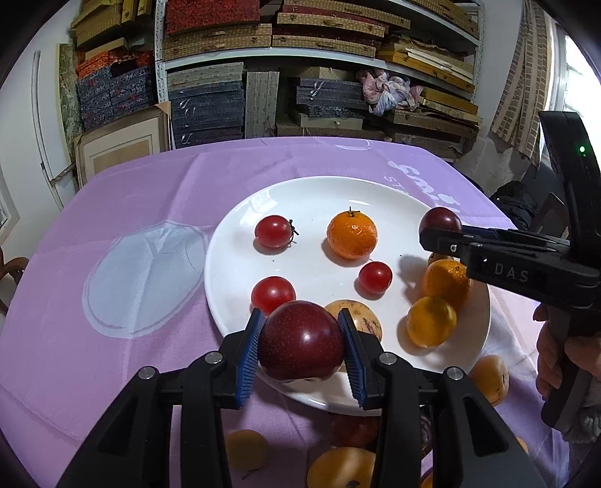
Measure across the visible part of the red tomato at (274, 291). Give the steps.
True size ≈ 3.0 cm
Endpoints: (252, 304), (290, 283)
Size in pixels = √((290 − 252)² + (304 − 283)²) = 43 px
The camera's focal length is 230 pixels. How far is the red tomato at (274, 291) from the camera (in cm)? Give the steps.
Depth = focal length × true size ÷ size in pixels = 230 × 3.0 ÷ 43 = 16.0 cm
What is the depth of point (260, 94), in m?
0.963
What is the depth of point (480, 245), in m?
0.095
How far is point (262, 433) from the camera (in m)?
0.117
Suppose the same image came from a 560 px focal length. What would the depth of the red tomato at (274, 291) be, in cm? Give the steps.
Depth = focal length × true size ÷ size in pixels = 560 × 3.0 ÷ 43 = 39.1 cm
